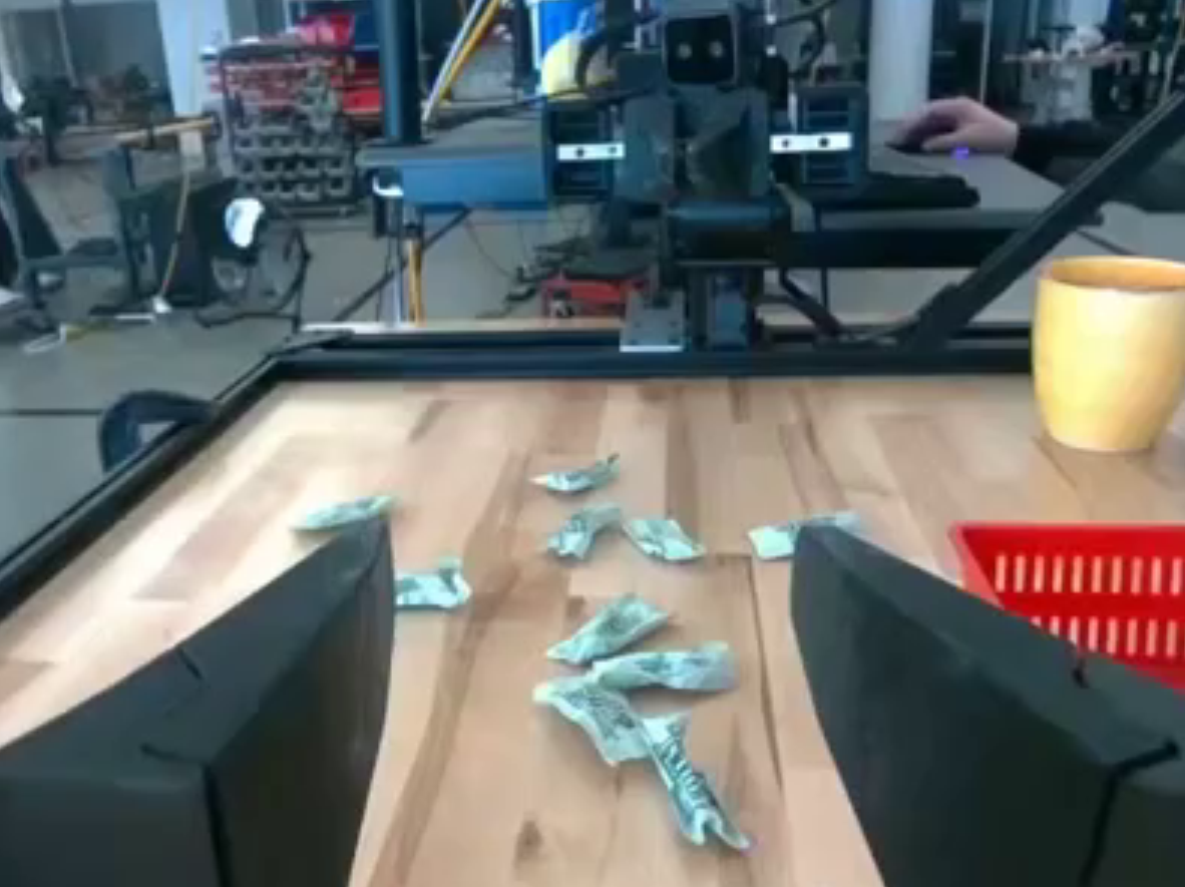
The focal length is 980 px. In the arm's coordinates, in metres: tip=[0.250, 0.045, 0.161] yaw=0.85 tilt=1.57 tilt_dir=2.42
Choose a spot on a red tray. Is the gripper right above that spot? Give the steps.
Red tray: at (1183, 599)
Where the gripper would land: below the image
Offset right in the image: about 0.236 m
Offset up in the image: about 0.222 m
Image right, in the arm's axes = (cos(yaw), sin(yaw)) = (cos(0.85), sin(0.85)) = (0.660, 0.751)
Image up, in the arm's axes = (-sin(yaw), cos(yaw)) = (-0.751, 0.660)
Move = offset right * image right + offset up * image up = 0.236 * (0.660, 0.751) + 0.222 * (-0.751, 0.660) = (-0.011, 0.324) m
New position = tip + move = (0.250, 0.045) + (-0.011, 0.324) = (0.239, 0.369) m
Distance to move = sqrt((-0.011)^2 + 0.324^2) = 0.324 m
Lined up (within 0.02 m)? 0.324 >= 0.02, so no
